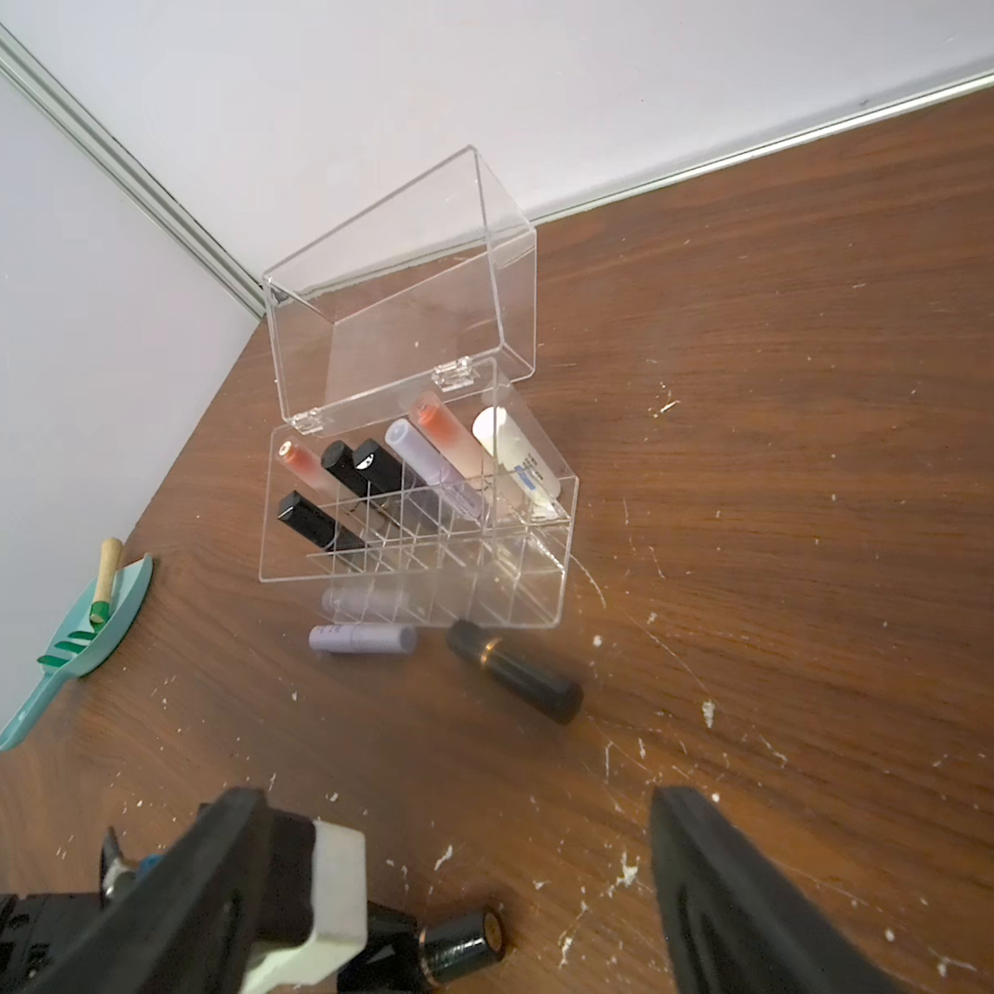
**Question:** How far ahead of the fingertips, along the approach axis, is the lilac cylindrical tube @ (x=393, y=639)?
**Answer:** 21 centimeters

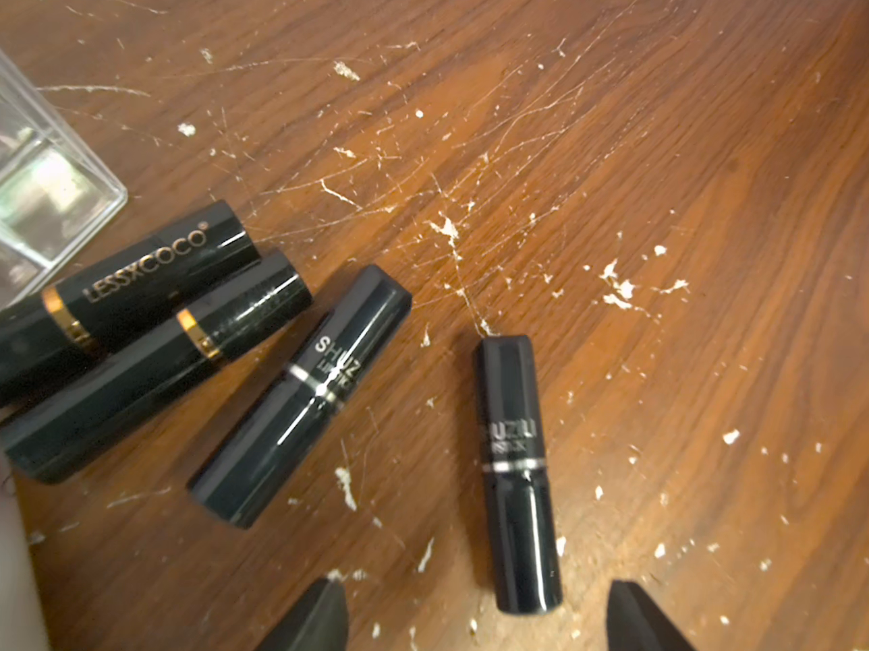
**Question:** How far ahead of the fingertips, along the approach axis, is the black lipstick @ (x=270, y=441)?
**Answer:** 3 centimeters

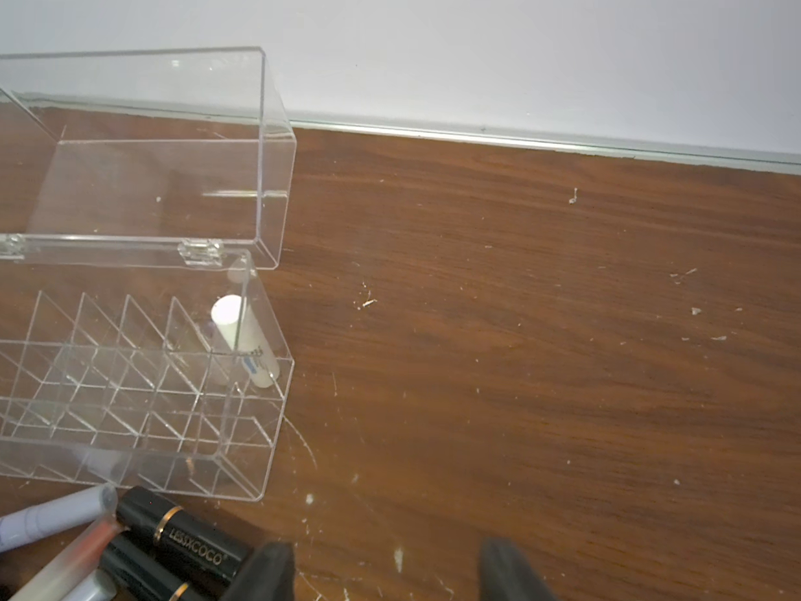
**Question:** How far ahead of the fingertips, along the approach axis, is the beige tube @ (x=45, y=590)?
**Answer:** 8 centimeters

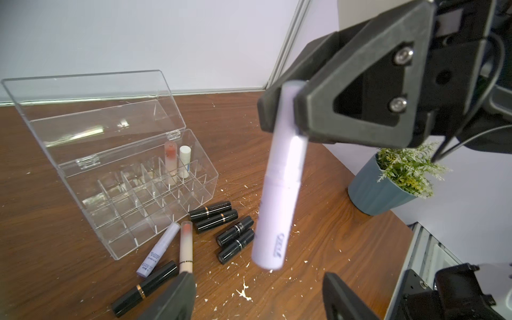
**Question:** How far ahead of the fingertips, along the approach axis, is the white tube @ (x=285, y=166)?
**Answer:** 1 centimeter

